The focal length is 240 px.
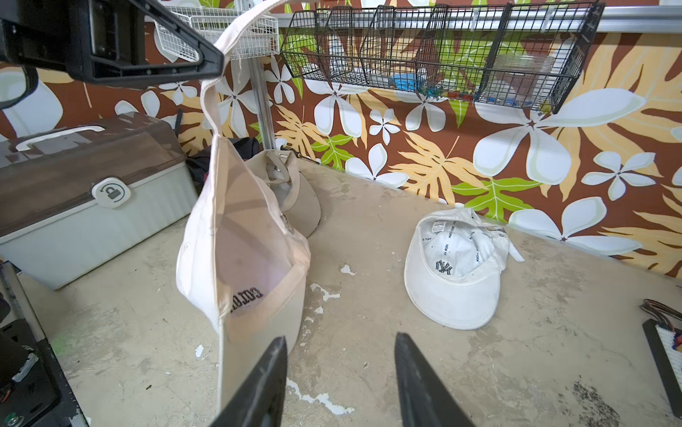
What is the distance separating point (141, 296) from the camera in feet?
1.455

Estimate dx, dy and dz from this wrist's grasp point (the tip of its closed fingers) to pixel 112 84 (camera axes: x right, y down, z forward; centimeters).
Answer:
(-15.3, -13.0, 6.5)

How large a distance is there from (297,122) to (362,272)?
0.606m

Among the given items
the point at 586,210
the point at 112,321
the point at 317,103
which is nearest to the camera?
the point at 112,321

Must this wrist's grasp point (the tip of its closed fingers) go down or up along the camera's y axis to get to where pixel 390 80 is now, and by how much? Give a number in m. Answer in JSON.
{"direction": "up", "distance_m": 0.303}

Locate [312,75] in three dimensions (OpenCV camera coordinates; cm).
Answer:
(-7.1, -34.1, 63.6)

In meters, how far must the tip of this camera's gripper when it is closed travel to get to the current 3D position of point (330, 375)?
0.298

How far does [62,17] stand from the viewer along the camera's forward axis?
5.63 inches

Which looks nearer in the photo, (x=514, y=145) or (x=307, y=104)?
(x=514, y=145)

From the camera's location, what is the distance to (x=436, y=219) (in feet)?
1.676

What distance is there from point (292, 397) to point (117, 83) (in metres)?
0.363

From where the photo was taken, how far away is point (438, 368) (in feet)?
1.138

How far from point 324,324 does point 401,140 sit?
504mm

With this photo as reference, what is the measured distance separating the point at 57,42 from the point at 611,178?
0.787 metres

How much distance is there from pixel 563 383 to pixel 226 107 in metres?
1.007

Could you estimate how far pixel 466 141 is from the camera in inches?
23.20

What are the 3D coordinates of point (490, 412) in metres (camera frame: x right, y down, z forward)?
(0.194, 0.239, 0.307)

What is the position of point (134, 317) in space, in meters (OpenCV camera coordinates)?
(-0.353, 0.168, 0.412)

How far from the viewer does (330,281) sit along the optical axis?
0.465 m

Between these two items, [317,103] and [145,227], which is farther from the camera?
[317,103]

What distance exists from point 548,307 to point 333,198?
0.504 m

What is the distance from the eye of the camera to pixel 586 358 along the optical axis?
0.355m

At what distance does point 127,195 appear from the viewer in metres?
0.483

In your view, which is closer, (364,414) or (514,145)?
(364,414)

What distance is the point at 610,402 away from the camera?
0.315m

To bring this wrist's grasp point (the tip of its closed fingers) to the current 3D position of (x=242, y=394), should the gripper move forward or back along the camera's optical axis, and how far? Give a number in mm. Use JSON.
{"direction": "back", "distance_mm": 30}

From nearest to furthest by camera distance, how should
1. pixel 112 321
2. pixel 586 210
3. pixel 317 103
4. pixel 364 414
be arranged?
pixel 364 414 < pixel 112 321 < pixel 586 210 < pixel 317 103
